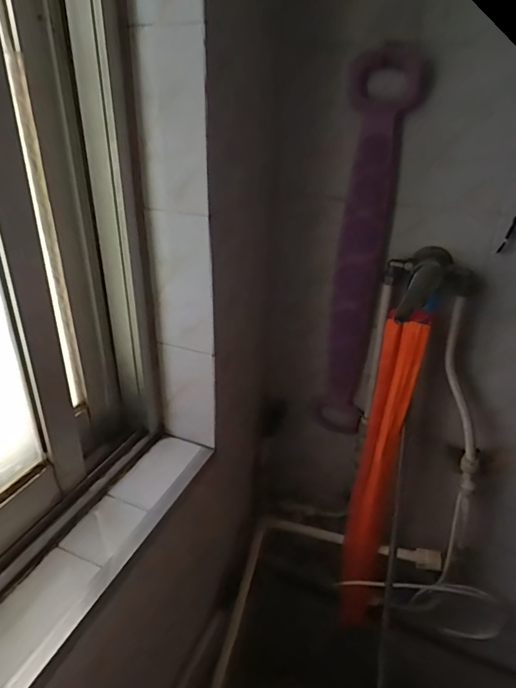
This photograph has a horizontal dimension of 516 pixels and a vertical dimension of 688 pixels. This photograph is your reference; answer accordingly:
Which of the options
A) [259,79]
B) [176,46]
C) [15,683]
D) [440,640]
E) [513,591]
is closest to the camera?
[15,683]

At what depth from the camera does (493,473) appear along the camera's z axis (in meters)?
0.81

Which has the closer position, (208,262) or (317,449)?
(208,262)

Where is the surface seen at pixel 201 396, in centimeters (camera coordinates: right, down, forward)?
(-8.8, 8.3, 71.4)

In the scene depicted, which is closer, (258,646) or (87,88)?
(87,88)

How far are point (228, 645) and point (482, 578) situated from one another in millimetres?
506

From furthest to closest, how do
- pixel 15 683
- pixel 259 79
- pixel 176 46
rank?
1. pixel 259 79
2. pixel 176 46
3. pixel 15 683

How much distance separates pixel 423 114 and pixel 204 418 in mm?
580

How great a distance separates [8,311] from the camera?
49.3cm

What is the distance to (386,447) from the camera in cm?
79.3

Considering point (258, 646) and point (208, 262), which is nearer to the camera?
point (208, 262)

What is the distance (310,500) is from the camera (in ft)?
3.16

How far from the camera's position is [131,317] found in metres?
0.66

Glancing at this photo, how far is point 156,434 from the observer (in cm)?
75.6

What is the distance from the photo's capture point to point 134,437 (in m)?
0.73

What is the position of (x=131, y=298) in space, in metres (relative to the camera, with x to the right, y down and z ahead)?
(-0.180, -0.065, 0.649)

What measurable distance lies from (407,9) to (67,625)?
803mm

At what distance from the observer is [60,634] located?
1.615 ft

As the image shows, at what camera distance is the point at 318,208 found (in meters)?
0.71

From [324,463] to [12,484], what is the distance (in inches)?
22.57

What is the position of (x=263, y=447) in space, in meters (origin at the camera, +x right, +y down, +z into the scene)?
(0.012, 0.205, 0.902)

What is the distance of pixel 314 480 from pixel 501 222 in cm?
59.4

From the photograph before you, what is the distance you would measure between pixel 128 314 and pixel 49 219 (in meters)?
0.16
